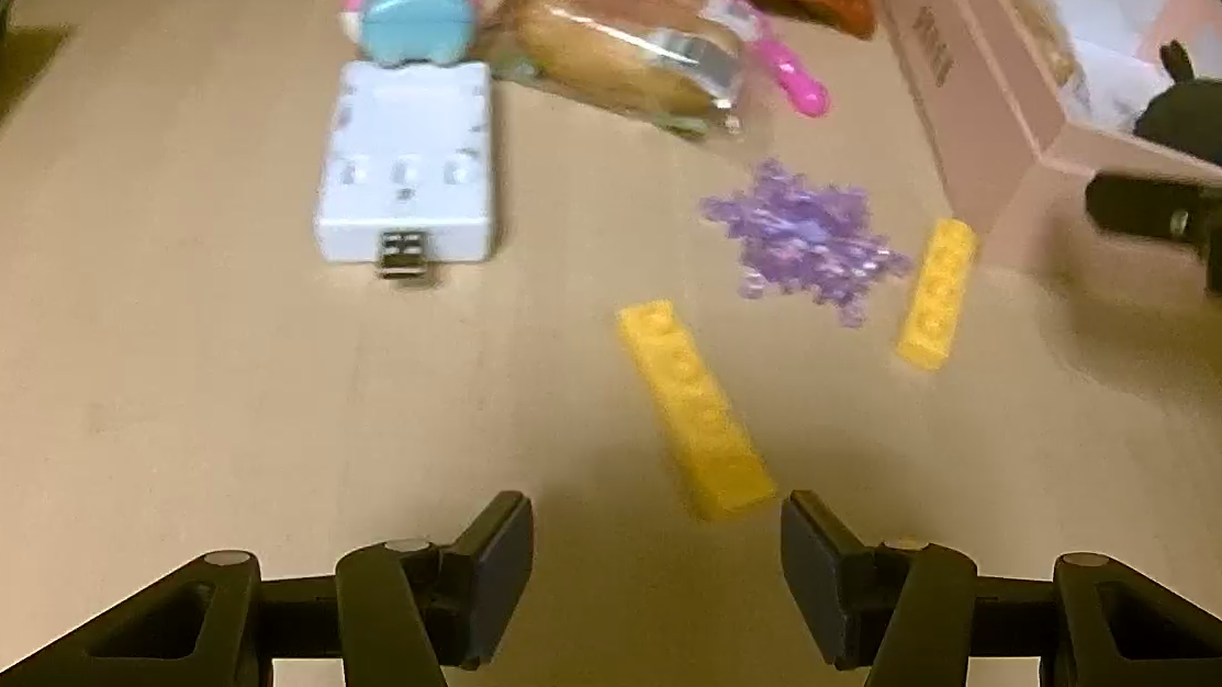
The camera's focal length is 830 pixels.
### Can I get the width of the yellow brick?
18 millimetres

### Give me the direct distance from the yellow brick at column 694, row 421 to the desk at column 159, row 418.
137 millimetres

